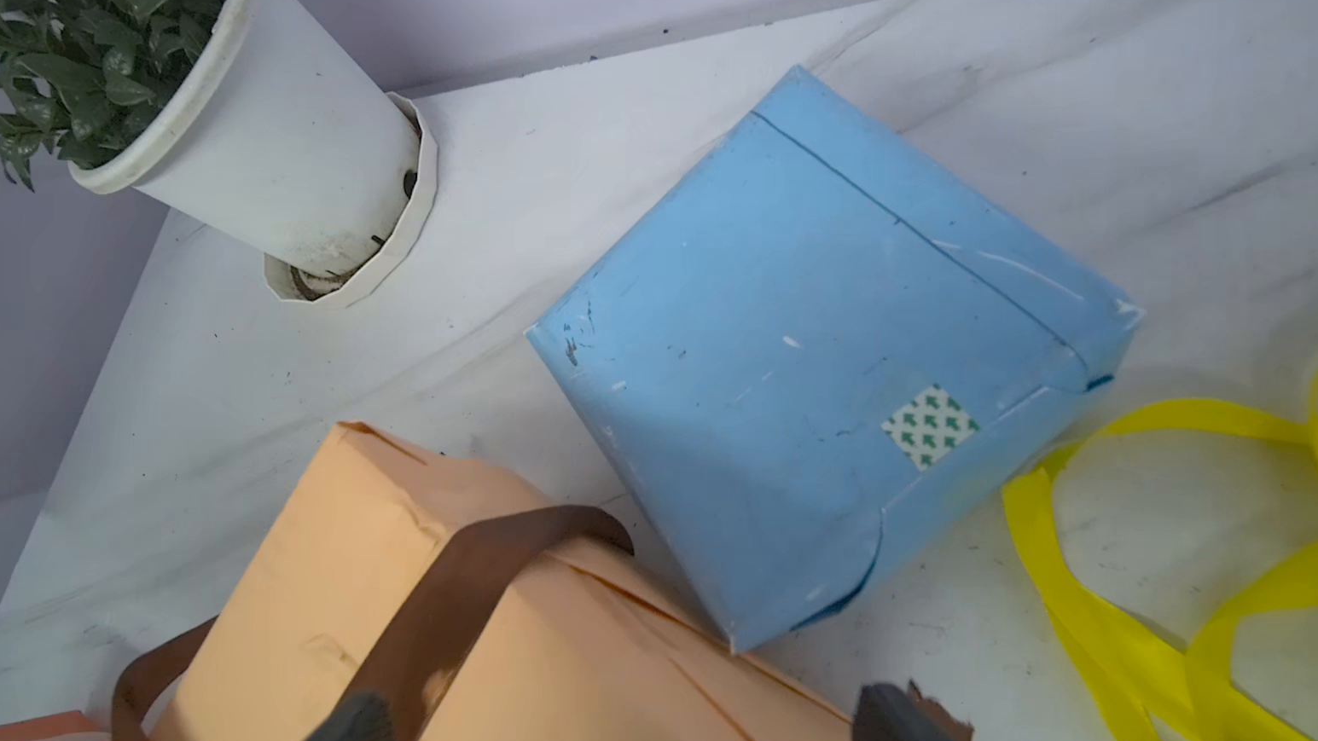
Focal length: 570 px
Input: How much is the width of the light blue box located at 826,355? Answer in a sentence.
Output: From the image, the width of the light blue box located at 826,355 is estimated at 132 mm.
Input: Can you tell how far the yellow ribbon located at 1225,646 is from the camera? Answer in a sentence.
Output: The distance between the camera and the yellow ribbon located at 1225,646 comes out to 169 mm.
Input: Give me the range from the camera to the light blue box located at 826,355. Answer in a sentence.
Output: The photo places the light blue box located at 826,355 at a depth of 171 mm.
